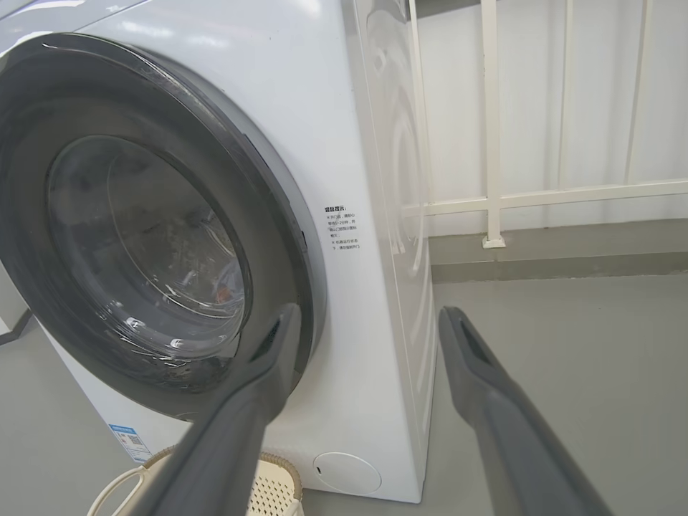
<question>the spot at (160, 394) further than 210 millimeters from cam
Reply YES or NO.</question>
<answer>YES</answer>
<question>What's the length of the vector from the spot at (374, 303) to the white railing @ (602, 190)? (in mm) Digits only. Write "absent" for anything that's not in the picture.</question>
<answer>905</answer>
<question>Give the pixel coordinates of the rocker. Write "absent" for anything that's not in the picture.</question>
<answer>absent</answer>
